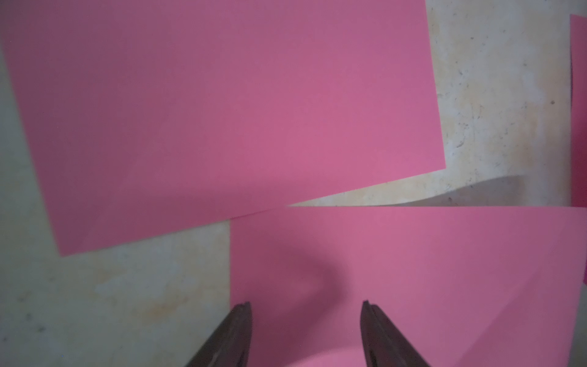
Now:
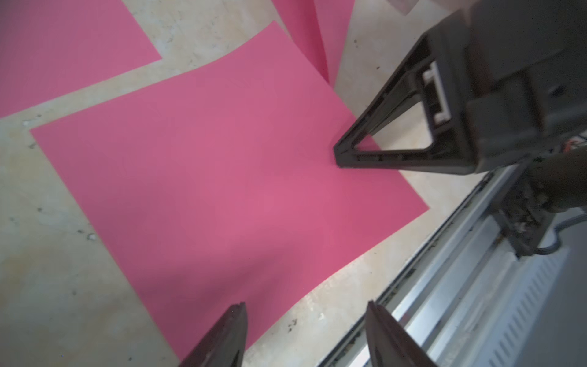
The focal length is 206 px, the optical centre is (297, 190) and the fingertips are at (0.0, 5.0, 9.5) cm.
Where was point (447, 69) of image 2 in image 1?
out of view
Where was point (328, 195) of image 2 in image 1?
out of view
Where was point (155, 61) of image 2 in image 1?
[438, 171]
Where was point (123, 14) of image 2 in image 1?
[429, 93]
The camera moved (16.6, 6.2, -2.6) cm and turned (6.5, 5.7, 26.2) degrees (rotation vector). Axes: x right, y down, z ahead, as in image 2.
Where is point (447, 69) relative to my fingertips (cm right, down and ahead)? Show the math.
In image 1: out of view, so can't triangulate
Depth ≈ 8.9 cm
Right of the camera ≈ 6.5 cm
Down from the camera ≈ -4.9 cm
Offset = (right, down, depth) − fingertips = (6.5, -4.9, 8.9) − (0.0, 5.0, 9.5) = (6.5, -9.9, -0.6) cm
Would the fingertips close on that exact spot? no
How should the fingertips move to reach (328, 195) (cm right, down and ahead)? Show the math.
In image 1: out of view, so can't triangulate
Depth ≈ 16.8 cm
Right of the camera = (x − centre x) × depth / focal length = (328 − 297) × 16.8 / 206 = 2.5 cm
Down from the camera = (y − centre y) × depth / focal length = (195 − 190) × 16.8 / 206 = 0.4 cm
Offset = (right, down, depth) − fingertips = (2.5, 0.4, 16.8) − (0.0, 5.0, 9.5) = (2.5, -4.6, 7.3) cm
Would the fingertips close on that exact spot? no
